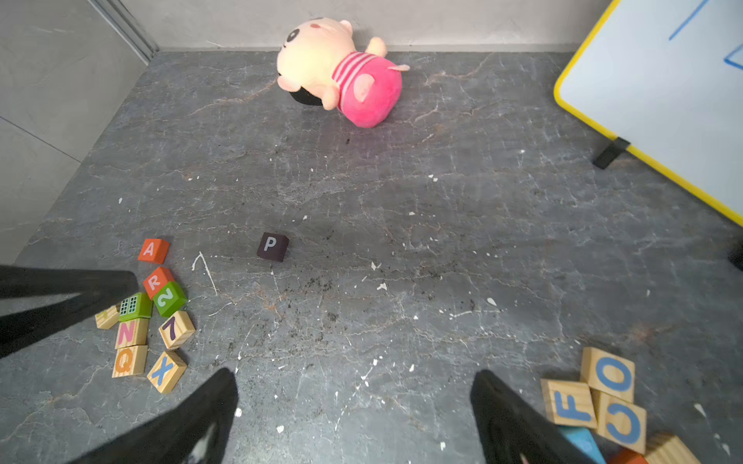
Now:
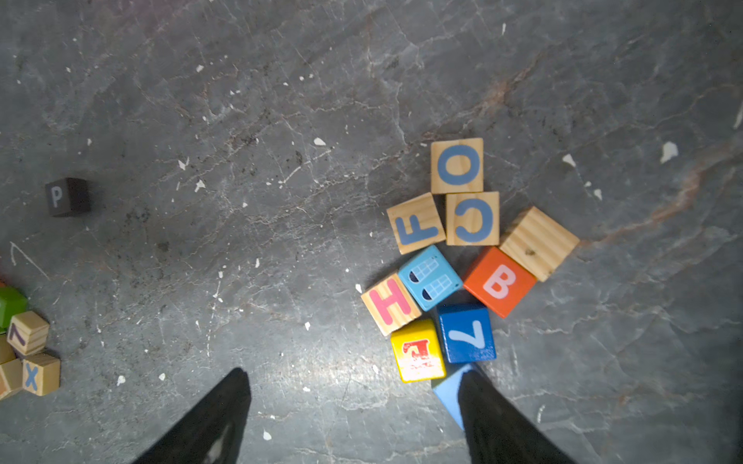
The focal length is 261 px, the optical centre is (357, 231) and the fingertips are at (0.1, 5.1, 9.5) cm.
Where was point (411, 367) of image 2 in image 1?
out of view
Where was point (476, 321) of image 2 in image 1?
out of view
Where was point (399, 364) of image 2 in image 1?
out of view
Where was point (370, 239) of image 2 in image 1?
[519, 395]
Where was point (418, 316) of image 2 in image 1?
out of view
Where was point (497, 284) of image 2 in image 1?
out of view
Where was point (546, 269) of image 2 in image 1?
out of view
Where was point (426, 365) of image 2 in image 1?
out of view
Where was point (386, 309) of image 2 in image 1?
out of view
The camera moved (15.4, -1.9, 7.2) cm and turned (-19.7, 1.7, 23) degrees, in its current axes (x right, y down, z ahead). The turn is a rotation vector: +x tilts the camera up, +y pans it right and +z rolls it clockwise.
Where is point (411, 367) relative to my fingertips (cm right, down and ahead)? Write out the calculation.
Match in image 1: out of view, so can't triangulate
Estimated depth ≈ 16.5 cm
Right of the camera ≈ 3.4 cm
Down from the camera ≈ 8.0 cm
Offset = (right, down, depth) - fingertips = (3.4, 8.0, 16.5) - (0.1, 5.1, 9.5) = (3.3, 2.9, 7.0) cm
Between the fingers? no
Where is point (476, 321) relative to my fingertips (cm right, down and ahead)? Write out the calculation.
Match in image 1: out of view, so can't triangulate
Estimated depth ≈ 15.8 cm
Right of the camera ≈ 7.2 cm
Down from the camera ≈ 5.1 cm
Offset = (right, down, depth) - fingertips = (7.2, 5.1, 15.8) - (0.1, 5.1, 9.5) = (7.1, 0.0, 6.3) cm
Between the fingers? no
